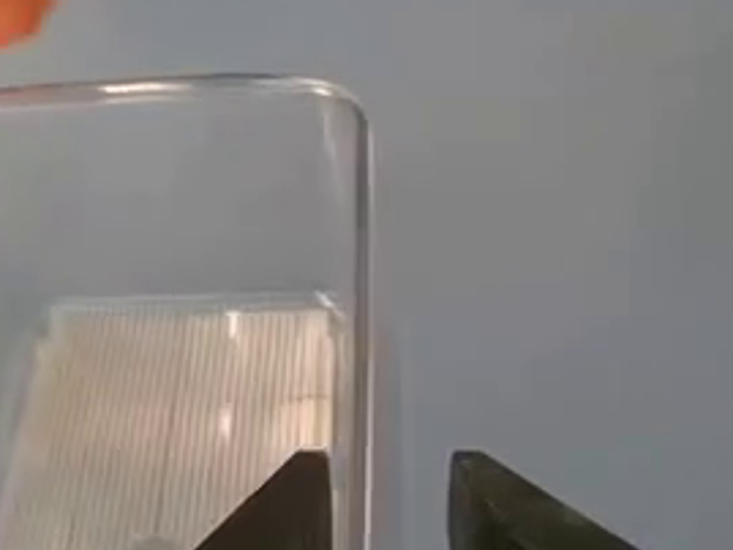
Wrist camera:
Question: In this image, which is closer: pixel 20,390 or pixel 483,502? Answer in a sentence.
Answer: Between pixel 20,390 and pixel 483,502, the one more in the foreground is pixel 483,502.

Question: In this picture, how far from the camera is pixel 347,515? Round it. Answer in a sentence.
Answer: The estimated depth of pixel 347,515 from the camera is 0.29 meters.

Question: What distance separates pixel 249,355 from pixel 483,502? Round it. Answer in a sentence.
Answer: Pixel 249,355 and pixel 483,502 are 0.24 meters apart.

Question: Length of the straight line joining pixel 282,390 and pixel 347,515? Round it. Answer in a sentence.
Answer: Measured point to point, pixel 282,390 and pixel 347,515 are 0.05 meters apart.

